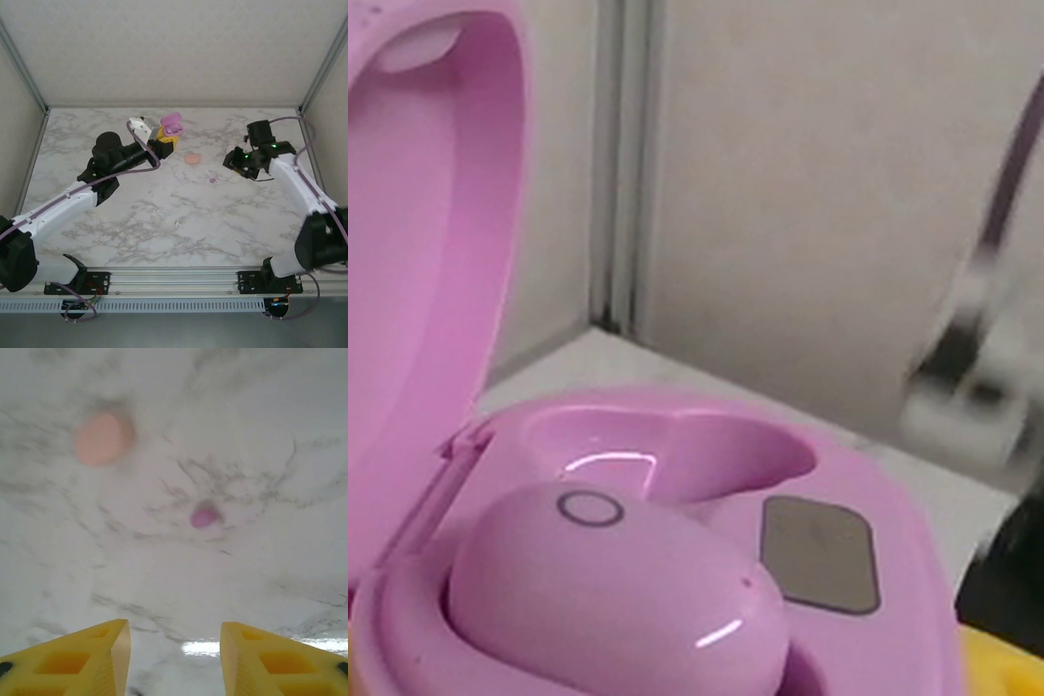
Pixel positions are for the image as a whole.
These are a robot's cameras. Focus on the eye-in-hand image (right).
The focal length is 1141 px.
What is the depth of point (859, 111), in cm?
74.8
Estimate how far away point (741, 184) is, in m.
0.827
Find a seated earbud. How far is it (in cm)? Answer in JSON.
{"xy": [609, 609], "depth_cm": 6.7}
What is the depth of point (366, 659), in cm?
7.0
